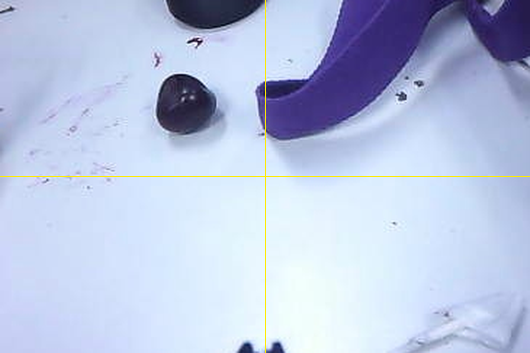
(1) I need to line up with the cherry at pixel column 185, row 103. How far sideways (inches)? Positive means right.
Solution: -2.4
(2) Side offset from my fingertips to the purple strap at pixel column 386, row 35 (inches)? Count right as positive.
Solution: +1.3
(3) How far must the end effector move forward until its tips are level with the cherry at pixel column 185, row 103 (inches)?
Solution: 7.9
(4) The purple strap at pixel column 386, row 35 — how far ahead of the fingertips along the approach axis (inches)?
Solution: 8.0
